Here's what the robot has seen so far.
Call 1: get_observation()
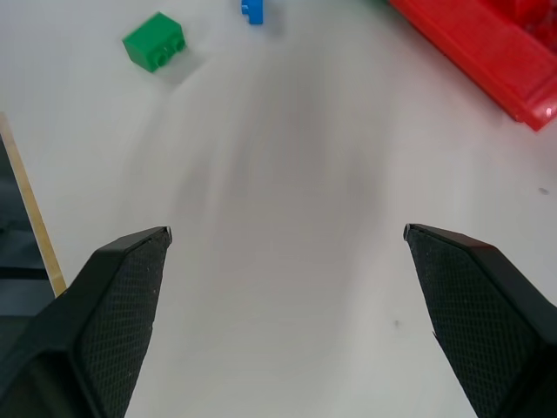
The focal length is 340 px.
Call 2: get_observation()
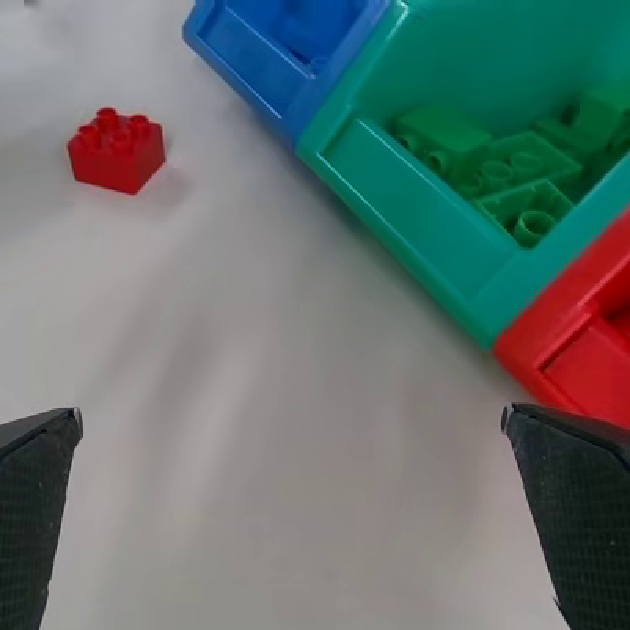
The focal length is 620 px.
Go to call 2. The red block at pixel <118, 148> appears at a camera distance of 0.259 m.
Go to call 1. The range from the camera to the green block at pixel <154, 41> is 0.202 m.
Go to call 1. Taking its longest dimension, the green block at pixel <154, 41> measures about 0.036 m.
